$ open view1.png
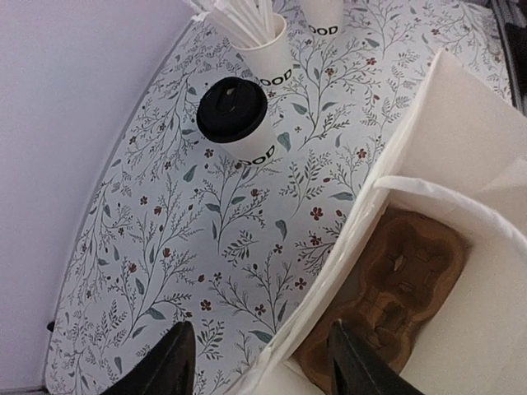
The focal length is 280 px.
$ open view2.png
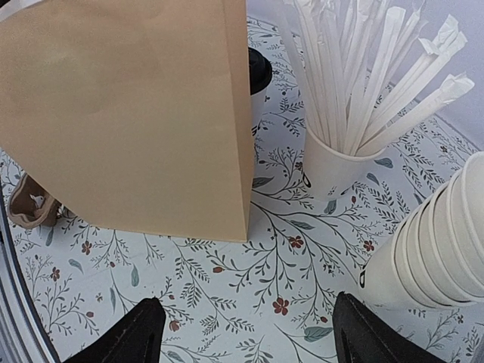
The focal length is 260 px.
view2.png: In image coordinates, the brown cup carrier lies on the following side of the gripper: left.
